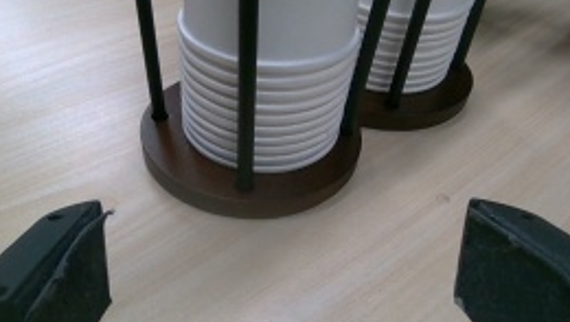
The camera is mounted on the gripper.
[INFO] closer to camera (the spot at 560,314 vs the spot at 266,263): the spot at 560,314
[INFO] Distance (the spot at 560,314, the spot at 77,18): 13.6 inches
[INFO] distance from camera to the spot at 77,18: 13.1 inches
